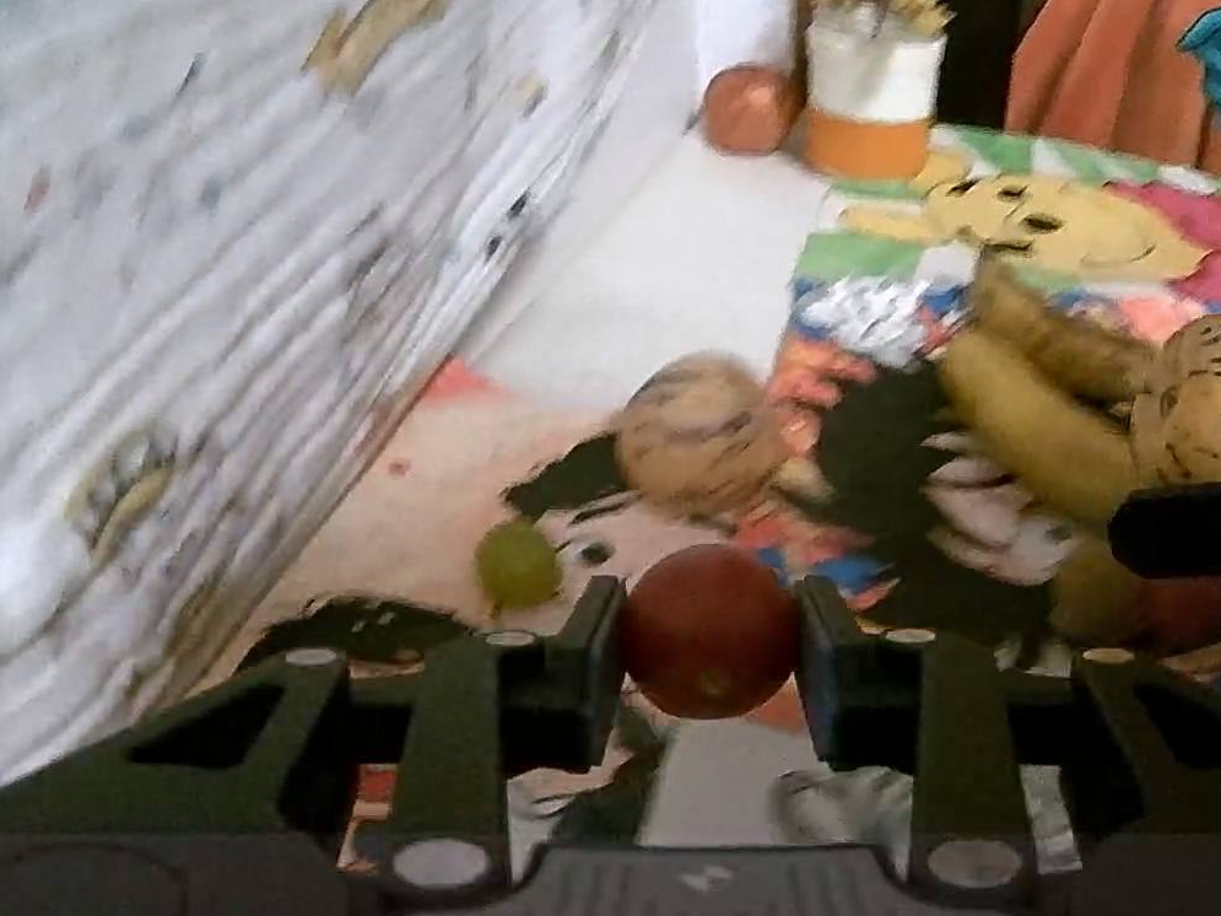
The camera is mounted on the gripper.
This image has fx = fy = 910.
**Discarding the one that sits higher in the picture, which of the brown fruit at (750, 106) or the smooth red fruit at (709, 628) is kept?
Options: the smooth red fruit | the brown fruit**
the smooth red fruit

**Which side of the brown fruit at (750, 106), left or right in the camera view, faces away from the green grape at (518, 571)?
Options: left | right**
right

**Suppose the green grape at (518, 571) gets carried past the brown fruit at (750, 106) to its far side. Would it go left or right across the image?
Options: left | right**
right

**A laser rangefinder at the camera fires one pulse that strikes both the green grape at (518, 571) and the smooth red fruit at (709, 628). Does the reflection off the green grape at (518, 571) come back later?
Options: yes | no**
yes

